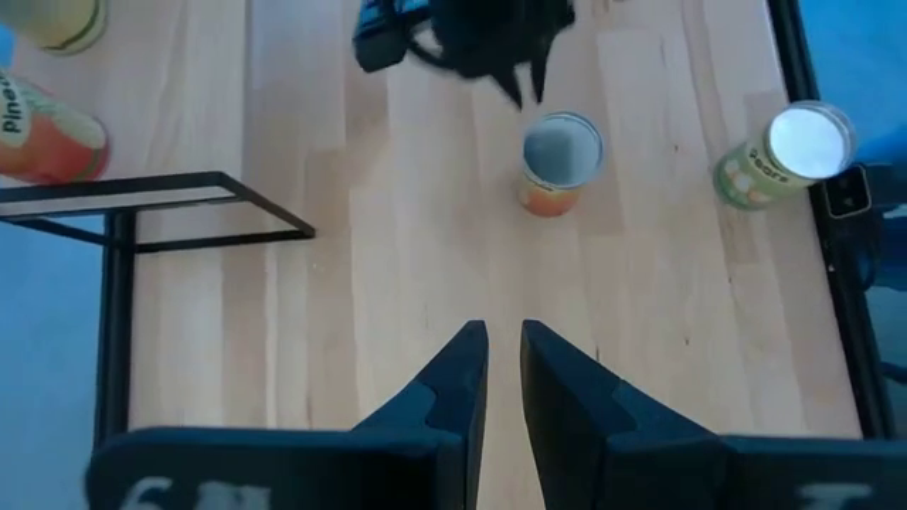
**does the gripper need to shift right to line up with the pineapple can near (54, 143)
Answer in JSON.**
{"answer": false}

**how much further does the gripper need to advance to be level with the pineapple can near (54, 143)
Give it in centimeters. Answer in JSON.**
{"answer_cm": 22.4}

